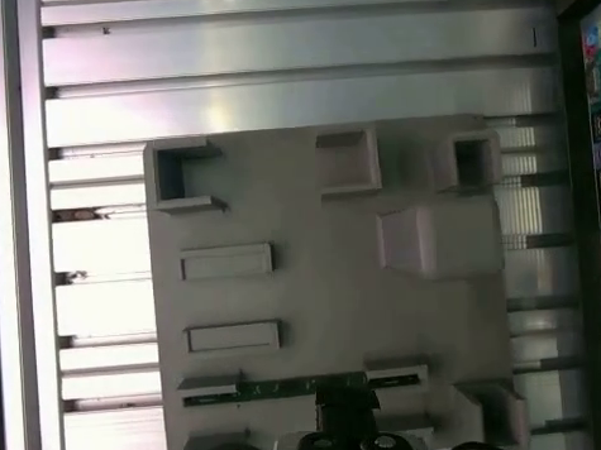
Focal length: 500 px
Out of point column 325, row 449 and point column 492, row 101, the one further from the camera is point column 492, row 101.
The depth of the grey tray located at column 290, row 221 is 31.1 centimetres.
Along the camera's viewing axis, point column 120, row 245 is 31.8 centimetres out.
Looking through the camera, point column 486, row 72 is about 32.0 centimetres away.
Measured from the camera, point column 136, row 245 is 31.8 centimetres away.
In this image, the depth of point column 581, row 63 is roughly 30.0 centimetres.
